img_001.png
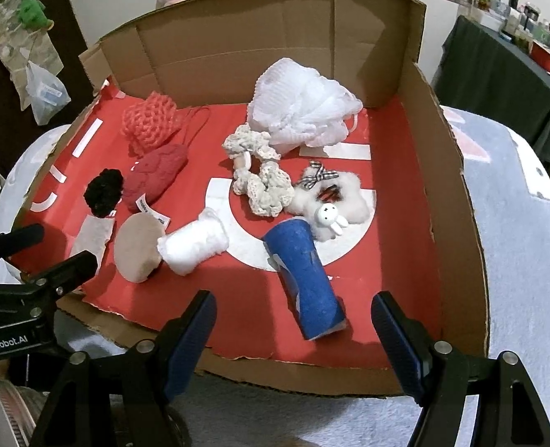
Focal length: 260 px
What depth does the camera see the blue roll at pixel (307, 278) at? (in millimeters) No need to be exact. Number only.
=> 144
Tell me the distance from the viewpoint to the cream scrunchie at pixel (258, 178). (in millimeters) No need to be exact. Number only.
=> 175
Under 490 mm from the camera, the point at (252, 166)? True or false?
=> True.
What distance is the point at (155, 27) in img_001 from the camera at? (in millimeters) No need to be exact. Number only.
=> 193
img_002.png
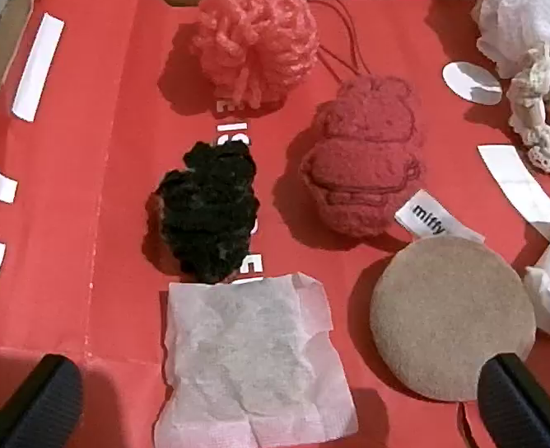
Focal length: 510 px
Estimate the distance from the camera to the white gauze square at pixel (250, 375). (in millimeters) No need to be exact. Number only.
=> 143
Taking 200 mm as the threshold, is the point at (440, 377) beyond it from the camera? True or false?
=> False.
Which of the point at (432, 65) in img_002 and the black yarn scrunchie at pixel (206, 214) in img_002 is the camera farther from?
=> point at (432, 65) in img_002
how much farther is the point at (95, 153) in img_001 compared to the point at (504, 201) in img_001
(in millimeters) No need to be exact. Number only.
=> 64
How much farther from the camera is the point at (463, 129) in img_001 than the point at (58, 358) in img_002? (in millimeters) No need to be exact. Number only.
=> 124
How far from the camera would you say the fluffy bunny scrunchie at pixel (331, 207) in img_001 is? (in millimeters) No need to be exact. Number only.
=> 164
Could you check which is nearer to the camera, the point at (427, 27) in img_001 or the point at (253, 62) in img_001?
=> point at (253, 62) in img_001
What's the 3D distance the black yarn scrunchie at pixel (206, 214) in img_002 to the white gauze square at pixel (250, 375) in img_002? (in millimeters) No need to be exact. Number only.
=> 50
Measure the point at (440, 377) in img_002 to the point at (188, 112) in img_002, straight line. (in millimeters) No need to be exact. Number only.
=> 149
